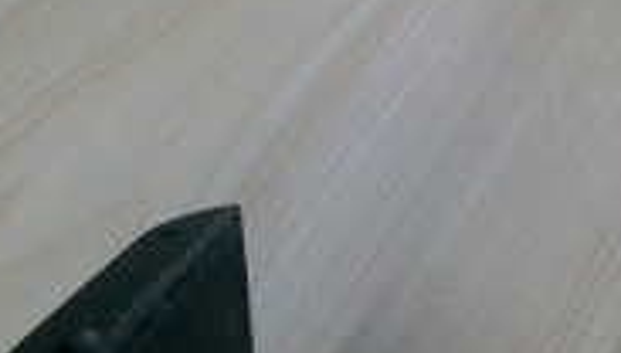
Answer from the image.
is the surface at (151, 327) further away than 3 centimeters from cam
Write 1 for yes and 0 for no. 1
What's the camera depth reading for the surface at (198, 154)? Roughly 14.8 centimeters from the viewpoint.
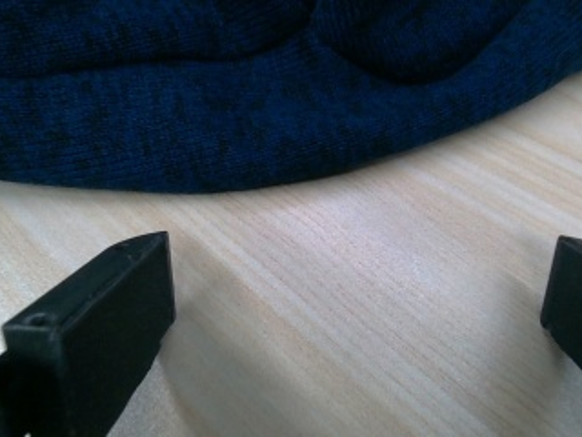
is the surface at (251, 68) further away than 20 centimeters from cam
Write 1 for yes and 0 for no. 0
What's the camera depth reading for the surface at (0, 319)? Roughly 10.5 centimeters from the viewpoint.
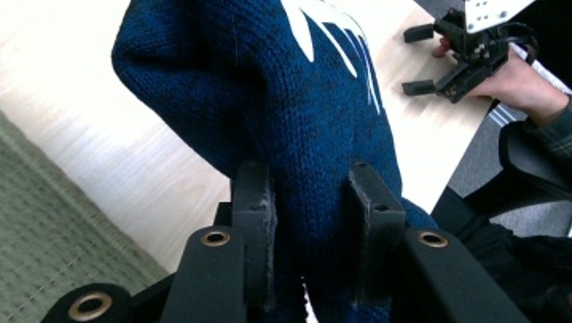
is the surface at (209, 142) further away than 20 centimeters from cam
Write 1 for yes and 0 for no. 0
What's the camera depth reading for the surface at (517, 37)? Roughly 40.0 centimeters from the viewpoint.
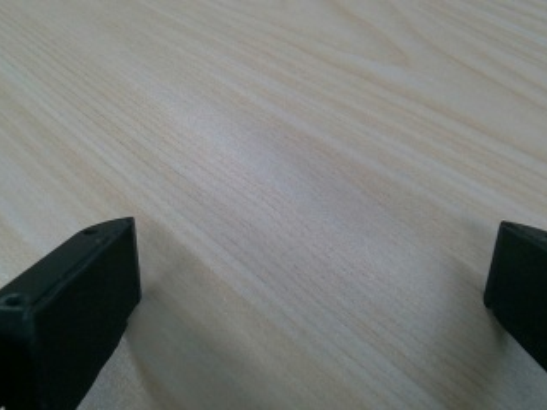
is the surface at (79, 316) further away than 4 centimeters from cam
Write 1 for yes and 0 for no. 1
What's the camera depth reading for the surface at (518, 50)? Roughly 14.0 centimeters from the viewpoint.
